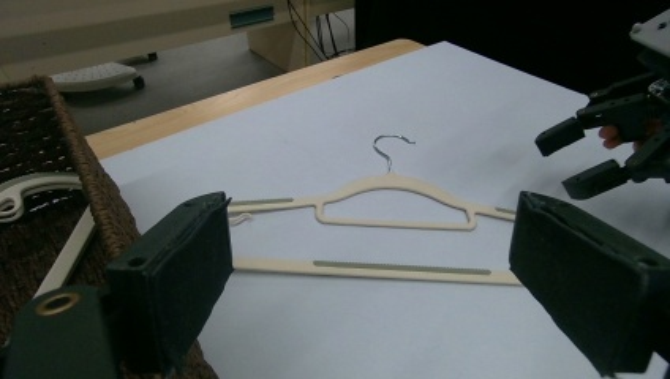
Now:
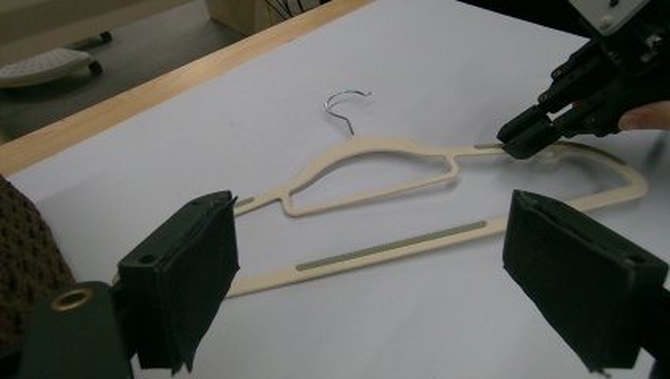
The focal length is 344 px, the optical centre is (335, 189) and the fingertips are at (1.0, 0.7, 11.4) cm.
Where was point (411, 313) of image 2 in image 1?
[430, 323]
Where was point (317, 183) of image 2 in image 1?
[352, 201]
